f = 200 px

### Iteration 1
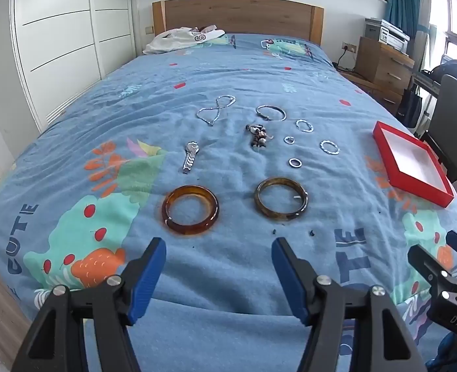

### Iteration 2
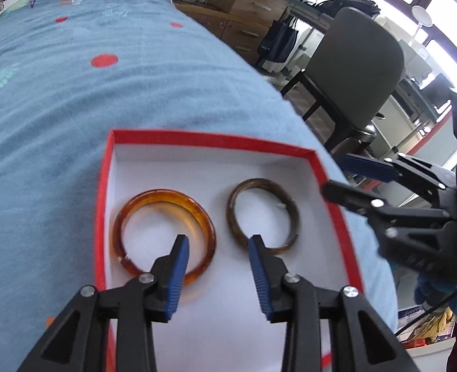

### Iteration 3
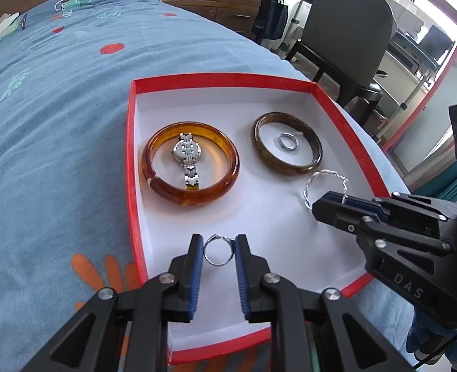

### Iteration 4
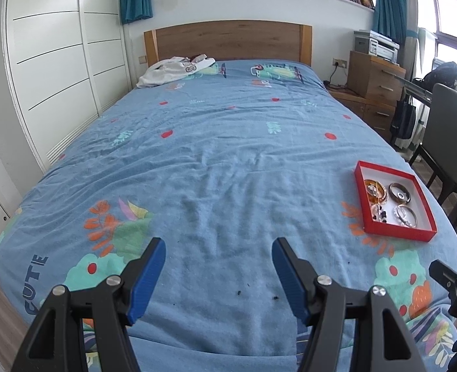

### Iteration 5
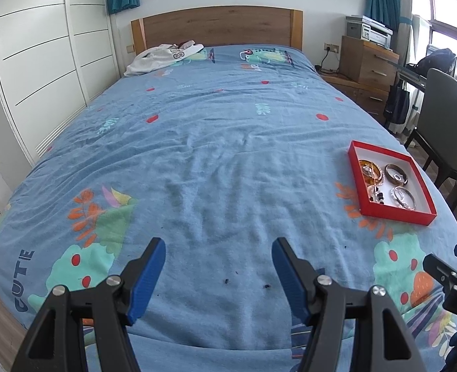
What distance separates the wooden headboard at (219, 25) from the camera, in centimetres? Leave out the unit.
135.8
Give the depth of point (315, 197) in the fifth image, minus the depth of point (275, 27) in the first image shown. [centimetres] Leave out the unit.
-101.3
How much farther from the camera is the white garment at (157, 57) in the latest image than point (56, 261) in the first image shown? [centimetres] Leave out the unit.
103.4
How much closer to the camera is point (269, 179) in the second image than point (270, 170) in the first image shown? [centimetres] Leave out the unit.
10.2
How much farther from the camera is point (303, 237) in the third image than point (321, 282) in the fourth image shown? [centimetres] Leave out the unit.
7.7
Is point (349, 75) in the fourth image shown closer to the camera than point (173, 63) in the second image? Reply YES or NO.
NO
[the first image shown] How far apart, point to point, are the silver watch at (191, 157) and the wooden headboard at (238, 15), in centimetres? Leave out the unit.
176.0
